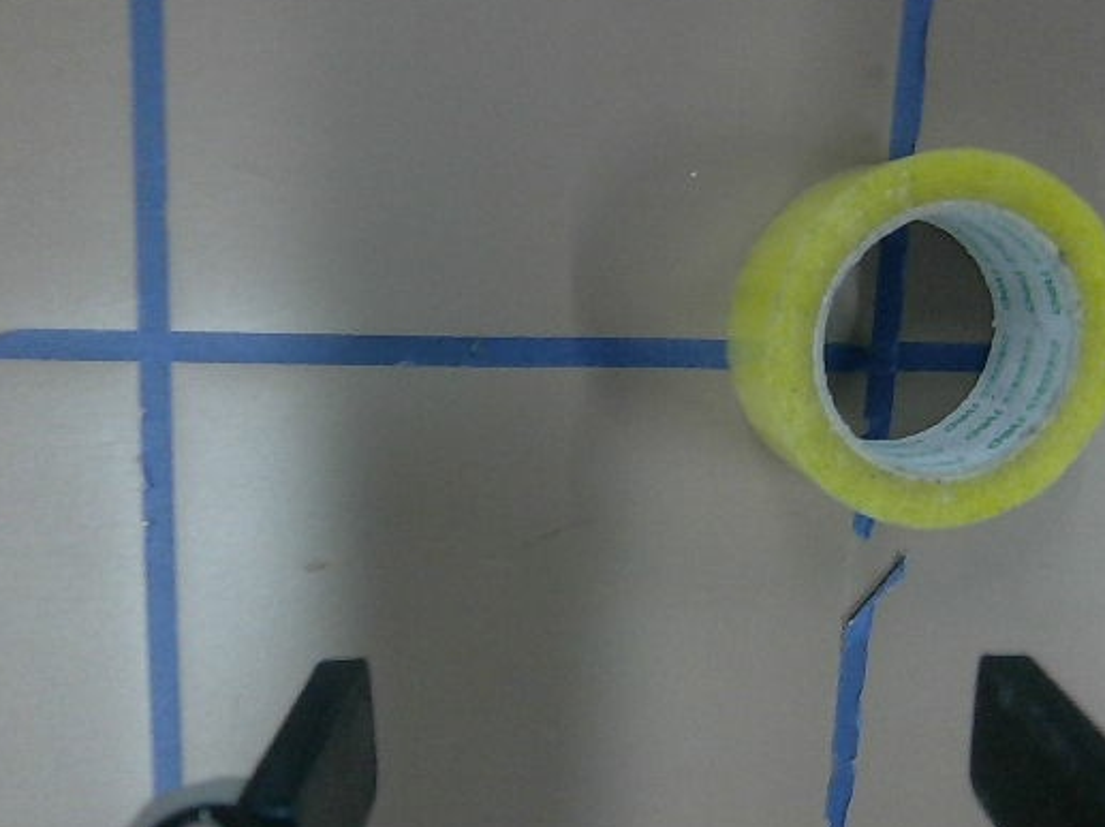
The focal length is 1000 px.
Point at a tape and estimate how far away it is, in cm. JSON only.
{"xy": [1039, 244], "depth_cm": 28.8}
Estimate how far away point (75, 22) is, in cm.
29.6
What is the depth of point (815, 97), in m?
0.32
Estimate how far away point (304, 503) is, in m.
0.33
